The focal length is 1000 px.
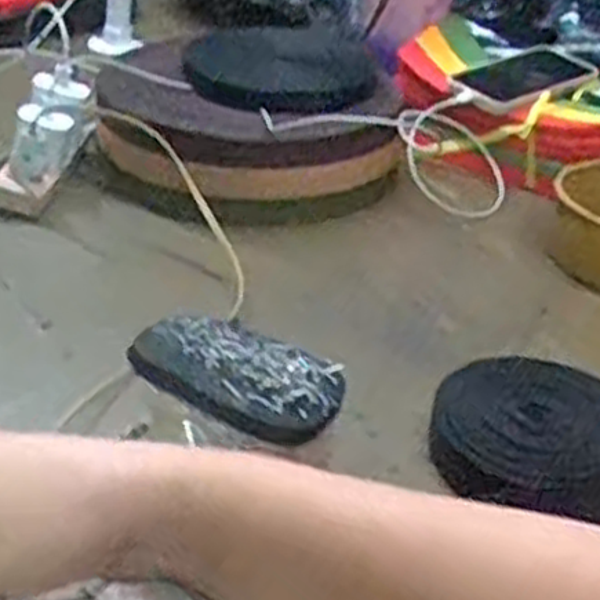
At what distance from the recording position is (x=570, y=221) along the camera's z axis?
76.1 cm

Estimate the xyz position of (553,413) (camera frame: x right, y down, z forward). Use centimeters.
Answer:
(15.0, 6.7, 59.3)

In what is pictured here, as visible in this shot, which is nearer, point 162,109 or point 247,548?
point 247,548

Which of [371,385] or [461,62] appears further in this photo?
[461,62]

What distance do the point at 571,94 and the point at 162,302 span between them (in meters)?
0.477

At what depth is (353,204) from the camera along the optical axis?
79.1 cm

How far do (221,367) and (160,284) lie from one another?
11.25 inches

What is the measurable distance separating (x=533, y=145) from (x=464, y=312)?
22.2 cm

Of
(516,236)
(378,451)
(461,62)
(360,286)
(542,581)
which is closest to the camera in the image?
(542,581)

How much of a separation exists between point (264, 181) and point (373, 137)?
0.099 metres

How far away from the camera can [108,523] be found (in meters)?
0.314

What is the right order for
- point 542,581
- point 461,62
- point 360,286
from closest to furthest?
point 542,581, point 360,286, point 461,62

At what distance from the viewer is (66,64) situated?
2.745 ft

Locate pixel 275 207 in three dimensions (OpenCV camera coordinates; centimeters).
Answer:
(-1.9, -7.1, 76.6)

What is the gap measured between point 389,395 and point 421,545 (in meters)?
0.321

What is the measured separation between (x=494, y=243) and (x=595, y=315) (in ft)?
0.345

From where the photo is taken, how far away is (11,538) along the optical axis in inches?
12.32

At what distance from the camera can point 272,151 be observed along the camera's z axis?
2.567ft

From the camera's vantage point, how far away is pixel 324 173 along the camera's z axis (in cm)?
78.0

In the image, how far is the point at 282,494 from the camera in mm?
318

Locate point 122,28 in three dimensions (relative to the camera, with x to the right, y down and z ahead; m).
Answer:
(-0.197, -0.300, 1.106)

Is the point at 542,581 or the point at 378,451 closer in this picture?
the point at 542,581

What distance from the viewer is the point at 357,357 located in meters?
0.679
